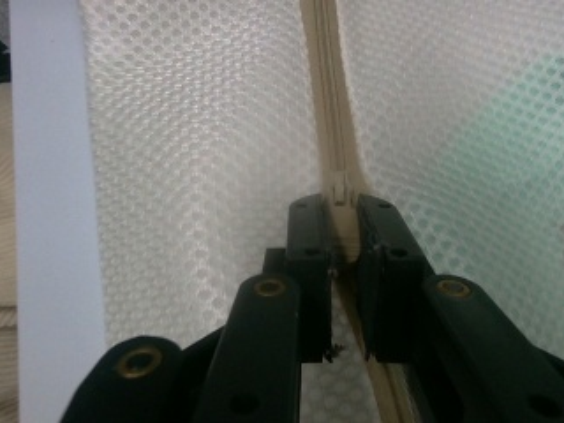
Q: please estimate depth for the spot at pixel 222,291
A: 10.8 cm
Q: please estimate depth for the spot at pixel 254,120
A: 11.9 cm
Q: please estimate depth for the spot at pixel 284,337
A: 5.9 cm
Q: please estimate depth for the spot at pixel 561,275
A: 10.7 cm
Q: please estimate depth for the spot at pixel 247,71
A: 12.6 cm
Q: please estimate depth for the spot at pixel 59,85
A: 14.0 cm
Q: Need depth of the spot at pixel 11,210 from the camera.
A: 20.1 cm
